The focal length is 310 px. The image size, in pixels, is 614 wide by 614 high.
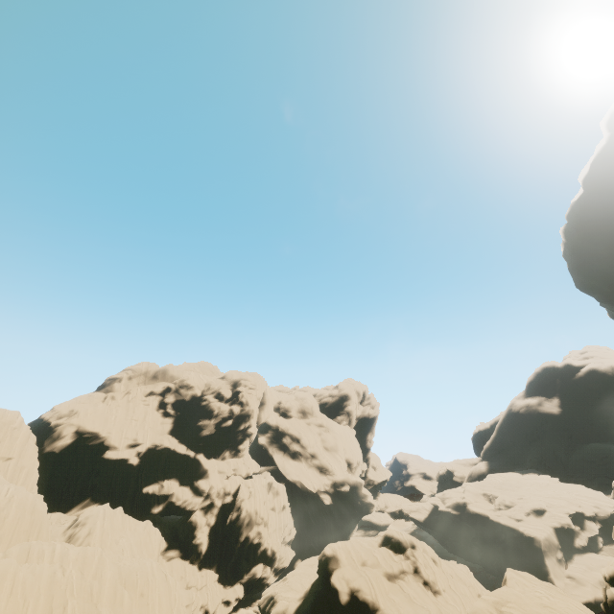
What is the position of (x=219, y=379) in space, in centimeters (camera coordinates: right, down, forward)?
(-2032, 1677, 7106)

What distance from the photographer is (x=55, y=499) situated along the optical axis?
4525 centimetres

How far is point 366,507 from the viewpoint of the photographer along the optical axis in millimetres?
67000

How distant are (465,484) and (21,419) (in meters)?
82.6

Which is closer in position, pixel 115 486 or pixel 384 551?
pixel 384 551

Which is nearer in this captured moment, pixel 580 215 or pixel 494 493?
pixel 580 215

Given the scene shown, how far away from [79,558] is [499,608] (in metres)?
32.1

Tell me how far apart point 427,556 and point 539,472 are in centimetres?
5695

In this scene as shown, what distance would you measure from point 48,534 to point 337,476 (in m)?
52.9

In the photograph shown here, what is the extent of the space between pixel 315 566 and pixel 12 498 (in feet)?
121

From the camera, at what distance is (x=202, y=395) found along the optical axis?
64.6 metres

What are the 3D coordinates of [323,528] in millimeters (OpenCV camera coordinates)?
(3491, 45987, 63844)

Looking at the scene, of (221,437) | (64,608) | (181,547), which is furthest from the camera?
(221,437)

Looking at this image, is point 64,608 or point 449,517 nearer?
point 64,608

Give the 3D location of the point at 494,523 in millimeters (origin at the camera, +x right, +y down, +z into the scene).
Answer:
(33048, 38119, 54094)

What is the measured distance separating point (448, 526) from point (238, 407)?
158 feet

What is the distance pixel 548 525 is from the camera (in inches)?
1953

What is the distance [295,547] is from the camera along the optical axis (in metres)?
60.1

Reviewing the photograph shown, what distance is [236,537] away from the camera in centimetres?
4894

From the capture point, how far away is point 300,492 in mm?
67688

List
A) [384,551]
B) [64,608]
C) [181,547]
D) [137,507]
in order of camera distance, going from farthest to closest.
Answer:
[137,507], [181,547], [384,551], [64,608]

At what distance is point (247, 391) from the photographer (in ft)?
215

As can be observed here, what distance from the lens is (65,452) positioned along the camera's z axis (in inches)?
1875
